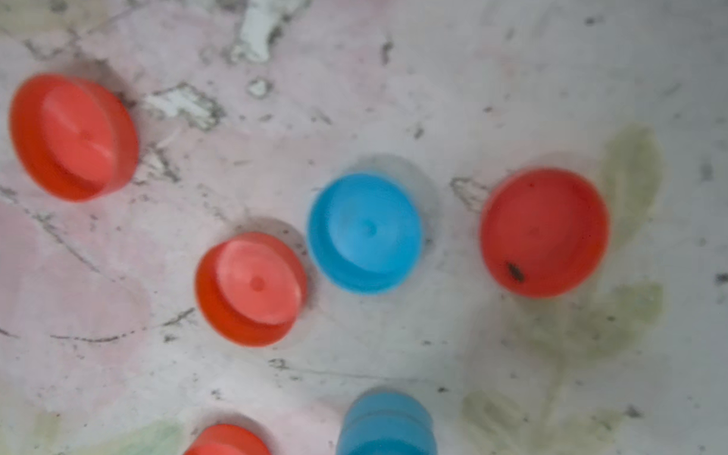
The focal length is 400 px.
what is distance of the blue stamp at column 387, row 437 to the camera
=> 8.9 centimetres
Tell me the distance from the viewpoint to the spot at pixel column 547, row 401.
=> 10.0 centimetres
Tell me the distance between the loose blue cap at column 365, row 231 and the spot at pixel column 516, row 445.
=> 6.9 centimetres
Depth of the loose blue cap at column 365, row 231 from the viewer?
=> 9.5 centimetres
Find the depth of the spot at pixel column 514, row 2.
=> 8.2 centimetres
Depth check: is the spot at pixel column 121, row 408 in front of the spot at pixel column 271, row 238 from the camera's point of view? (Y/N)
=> N
